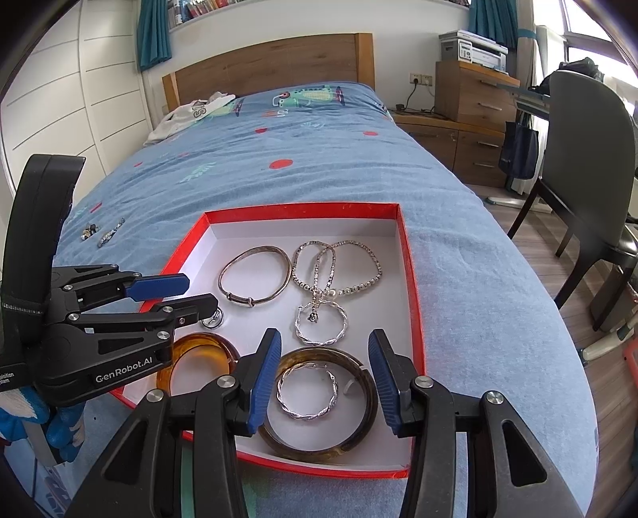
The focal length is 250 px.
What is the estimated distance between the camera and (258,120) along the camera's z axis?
849 mm

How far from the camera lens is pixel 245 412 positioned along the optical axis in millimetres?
64

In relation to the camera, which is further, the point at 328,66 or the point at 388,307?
the point at 328,66

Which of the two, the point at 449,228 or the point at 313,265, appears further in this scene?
the point at 449,228

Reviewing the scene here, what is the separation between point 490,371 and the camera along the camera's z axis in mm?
132

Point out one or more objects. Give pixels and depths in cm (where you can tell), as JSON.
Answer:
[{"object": "dark bangle", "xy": [319, 442]}, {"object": "blue bedspread", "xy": [319, 171], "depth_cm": 36.5}, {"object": "silver hoop", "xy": [307, 393]}]

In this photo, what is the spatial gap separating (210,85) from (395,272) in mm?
1929

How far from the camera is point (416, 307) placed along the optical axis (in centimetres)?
13.8

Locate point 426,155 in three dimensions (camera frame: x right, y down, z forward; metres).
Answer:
(0.226, -0.260, 0.473)

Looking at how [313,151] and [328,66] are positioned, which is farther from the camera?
[328,66]

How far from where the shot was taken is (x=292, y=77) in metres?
1.25

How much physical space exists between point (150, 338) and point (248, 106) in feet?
4.58

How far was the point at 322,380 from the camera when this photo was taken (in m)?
0.15

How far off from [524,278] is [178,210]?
0.47m

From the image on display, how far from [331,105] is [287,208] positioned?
41.85 inches

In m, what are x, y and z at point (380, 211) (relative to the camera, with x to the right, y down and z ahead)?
(0.050, -0.054, 0.212)

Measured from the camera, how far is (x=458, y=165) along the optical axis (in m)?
1.32

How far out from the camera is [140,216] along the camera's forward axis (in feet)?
1.11
